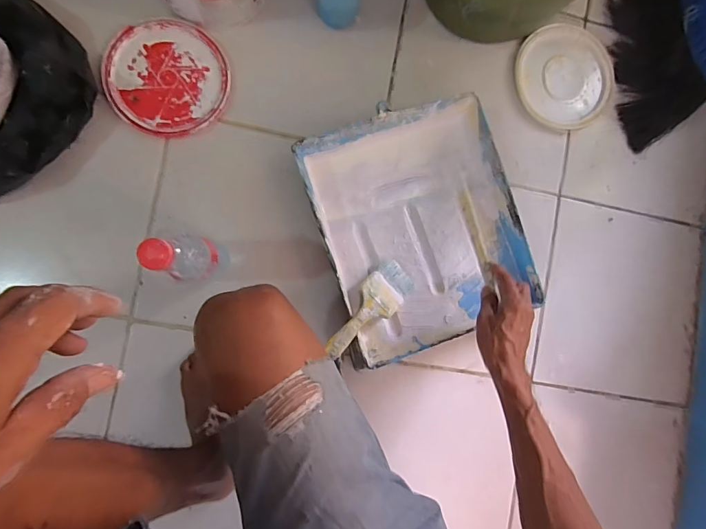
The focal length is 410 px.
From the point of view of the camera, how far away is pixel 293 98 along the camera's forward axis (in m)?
0.699

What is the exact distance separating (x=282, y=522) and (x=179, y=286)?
0.363 meters

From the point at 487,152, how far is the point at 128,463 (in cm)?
58.5

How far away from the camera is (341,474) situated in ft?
1.214

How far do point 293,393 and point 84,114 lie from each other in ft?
1.646

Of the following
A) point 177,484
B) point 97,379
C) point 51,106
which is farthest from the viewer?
point 51,106

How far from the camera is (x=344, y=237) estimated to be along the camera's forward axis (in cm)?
62.4

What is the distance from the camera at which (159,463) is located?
0.422 metres

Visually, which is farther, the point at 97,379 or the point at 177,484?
the point at 177,484

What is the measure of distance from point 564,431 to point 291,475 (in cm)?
54.4

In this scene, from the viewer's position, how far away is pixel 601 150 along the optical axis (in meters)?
0.700

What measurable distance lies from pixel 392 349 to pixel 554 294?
0.979 ft

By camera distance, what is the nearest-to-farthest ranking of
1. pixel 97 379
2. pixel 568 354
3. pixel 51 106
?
pixel 97 379 < pixel 51 106 < pixel 568 354

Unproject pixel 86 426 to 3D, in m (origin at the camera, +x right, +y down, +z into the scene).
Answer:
(-0.371, 0.227, 0.580)

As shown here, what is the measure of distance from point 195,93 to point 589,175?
0.665 metres

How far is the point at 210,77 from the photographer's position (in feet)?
2.081

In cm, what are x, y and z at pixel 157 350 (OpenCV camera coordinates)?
(-28.9, 12.8, 61.3)

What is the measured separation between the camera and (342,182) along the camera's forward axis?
63.2 centimetres

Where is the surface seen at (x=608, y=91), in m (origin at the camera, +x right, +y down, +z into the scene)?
(0.451, -0.305, 0.709)

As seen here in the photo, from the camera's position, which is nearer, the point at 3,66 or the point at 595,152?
the point at 3,66

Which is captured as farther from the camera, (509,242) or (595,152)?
(595,152)

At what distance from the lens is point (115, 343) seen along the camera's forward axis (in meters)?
0.605

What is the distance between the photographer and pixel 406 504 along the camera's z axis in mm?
412
